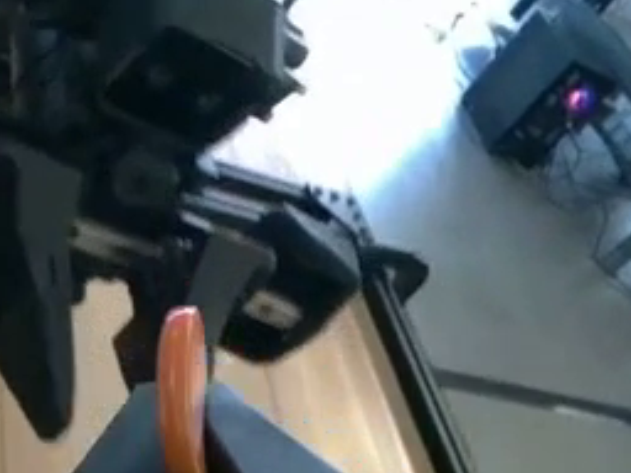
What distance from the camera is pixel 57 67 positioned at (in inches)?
10.43

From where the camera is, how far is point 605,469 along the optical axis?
8.018 feet

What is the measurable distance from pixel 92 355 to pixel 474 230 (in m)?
2.647

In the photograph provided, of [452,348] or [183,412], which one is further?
[452,348]

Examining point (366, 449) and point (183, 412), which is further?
point (366, 449)

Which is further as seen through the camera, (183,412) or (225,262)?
(225,262)

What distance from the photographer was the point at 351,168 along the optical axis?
289.0 cm

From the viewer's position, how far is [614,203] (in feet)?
12.469

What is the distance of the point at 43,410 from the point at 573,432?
248.4 centimetres

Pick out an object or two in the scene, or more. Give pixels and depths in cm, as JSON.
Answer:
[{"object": "orange-red handle", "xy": [178, 400], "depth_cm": 8.6}]

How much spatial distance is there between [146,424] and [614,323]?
3.258 meters

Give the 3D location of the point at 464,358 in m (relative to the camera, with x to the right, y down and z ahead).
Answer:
(0.409, 0.354, 2.452)

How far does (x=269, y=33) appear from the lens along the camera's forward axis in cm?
25.1

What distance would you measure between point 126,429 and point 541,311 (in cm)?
293.3

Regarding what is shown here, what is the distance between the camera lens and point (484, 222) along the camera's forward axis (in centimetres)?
316.5

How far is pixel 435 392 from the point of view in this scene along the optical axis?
2.305 ft

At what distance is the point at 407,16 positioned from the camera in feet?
14.509

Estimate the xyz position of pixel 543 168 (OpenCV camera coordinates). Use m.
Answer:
(0.948, -0.286, 3.837)
